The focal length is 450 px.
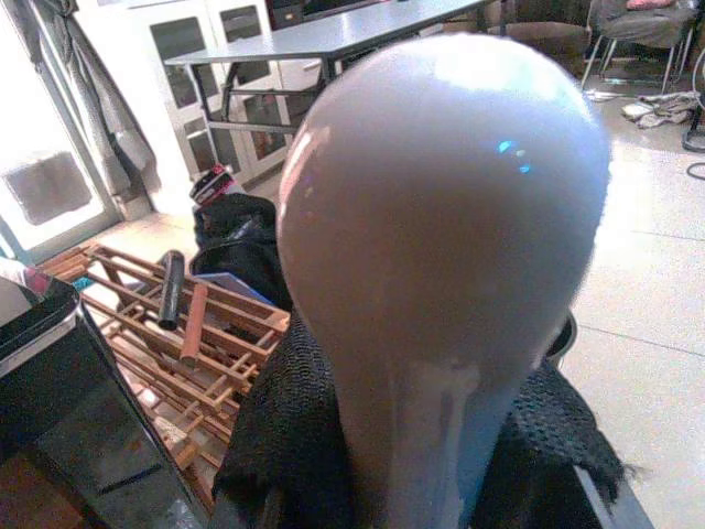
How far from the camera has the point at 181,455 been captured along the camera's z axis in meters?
0.465

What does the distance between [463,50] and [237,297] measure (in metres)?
0.635

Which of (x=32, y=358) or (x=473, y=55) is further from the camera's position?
(x=32, y=358)

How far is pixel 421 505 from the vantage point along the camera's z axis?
63 mm

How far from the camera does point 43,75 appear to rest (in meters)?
1.616

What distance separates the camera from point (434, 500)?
6.2 centimetres

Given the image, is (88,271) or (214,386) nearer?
(214,386)

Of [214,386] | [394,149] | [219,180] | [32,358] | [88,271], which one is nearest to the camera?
[394,149]

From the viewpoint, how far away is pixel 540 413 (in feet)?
0.210

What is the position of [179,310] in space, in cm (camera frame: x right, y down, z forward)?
(-25.3, 6.1, 64.0)

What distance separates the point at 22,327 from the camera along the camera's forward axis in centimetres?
29.8

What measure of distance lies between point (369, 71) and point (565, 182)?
31mm

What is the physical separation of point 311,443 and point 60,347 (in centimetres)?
29.7

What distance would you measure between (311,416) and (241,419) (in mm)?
12

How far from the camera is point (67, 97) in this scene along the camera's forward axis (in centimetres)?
167.1

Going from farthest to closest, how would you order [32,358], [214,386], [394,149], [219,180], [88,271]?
[219,180], [88,271], [214,386], [32,358], [394,149]

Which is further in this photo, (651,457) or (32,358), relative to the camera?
(651,457)

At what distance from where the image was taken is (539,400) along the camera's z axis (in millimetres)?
65

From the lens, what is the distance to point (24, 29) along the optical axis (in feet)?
5.021

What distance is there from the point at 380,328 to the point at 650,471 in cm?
96.3

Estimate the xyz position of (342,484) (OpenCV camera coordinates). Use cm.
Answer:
(-0.2, 3.0, 6.2)

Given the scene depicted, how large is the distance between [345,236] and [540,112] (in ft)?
0.102

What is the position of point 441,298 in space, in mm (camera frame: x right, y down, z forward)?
(11, 4, 60)
